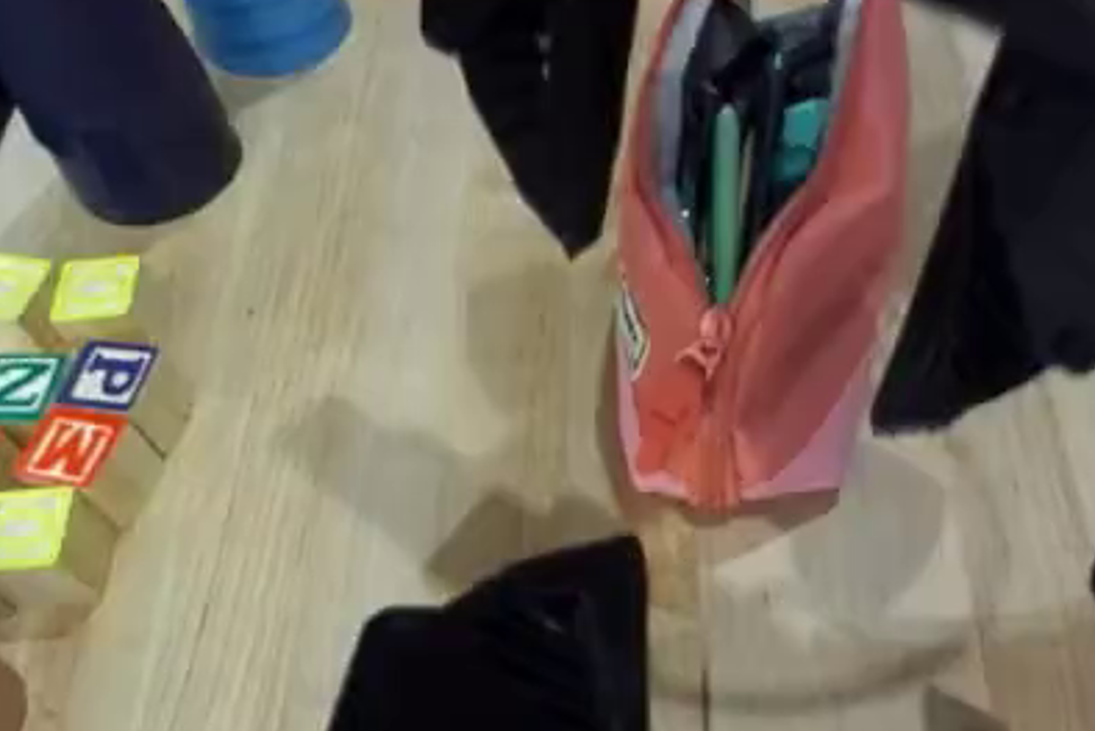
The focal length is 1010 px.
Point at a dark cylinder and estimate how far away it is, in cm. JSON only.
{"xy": [104, 76], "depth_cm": 39.4}
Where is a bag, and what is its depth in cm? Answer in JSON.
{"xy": [740, 368], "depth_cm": 29.8}
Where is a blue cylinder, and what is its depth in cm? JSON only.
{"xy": [270, 23], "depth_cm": 47.0}
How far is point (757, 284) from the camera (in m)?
0.293
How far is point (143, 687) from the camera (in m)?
0.336
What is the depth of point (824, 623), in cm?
33.7
